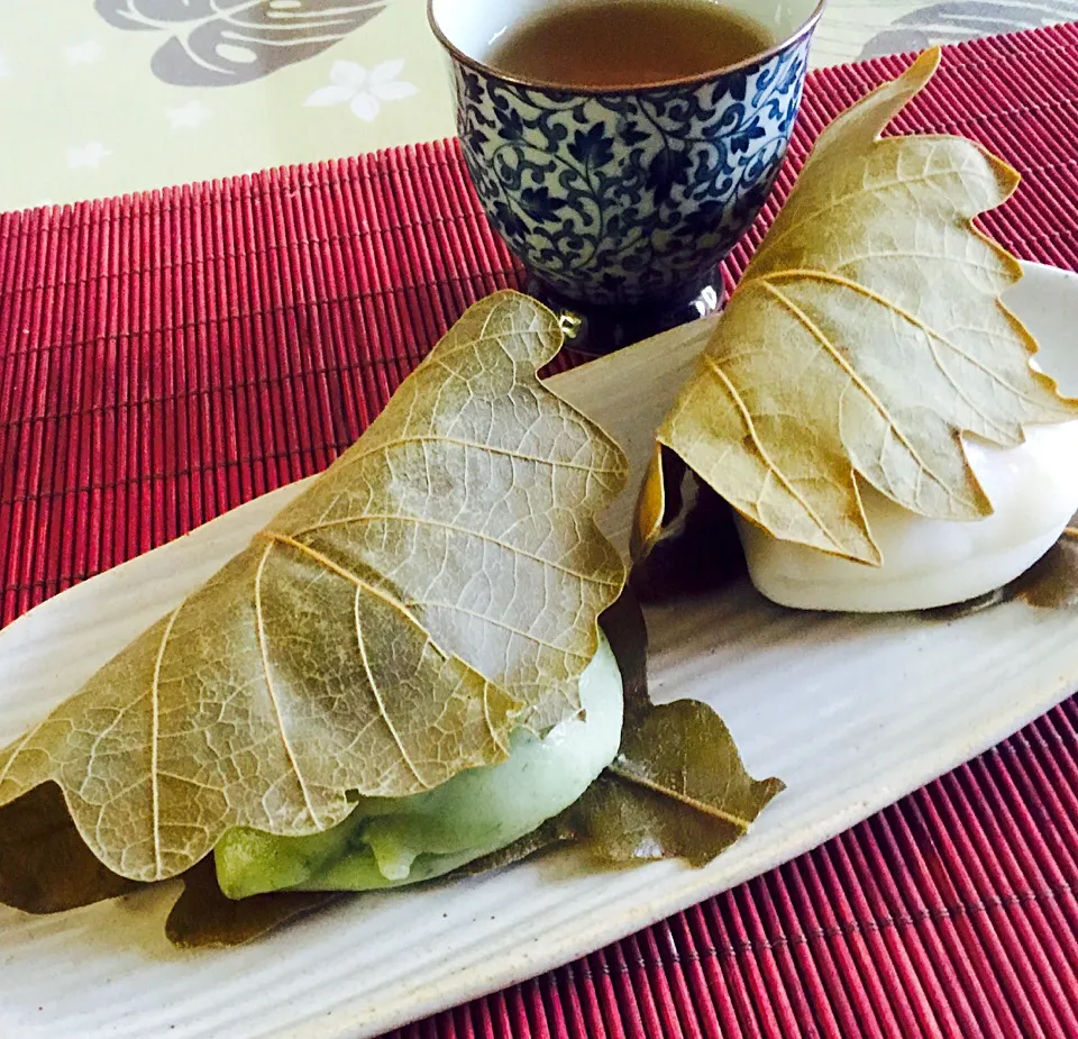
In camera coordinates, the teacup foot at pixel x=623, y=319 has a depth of 34.4 centimetres.
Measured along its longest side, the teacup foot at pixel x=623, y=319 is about 4.1 centimetres.
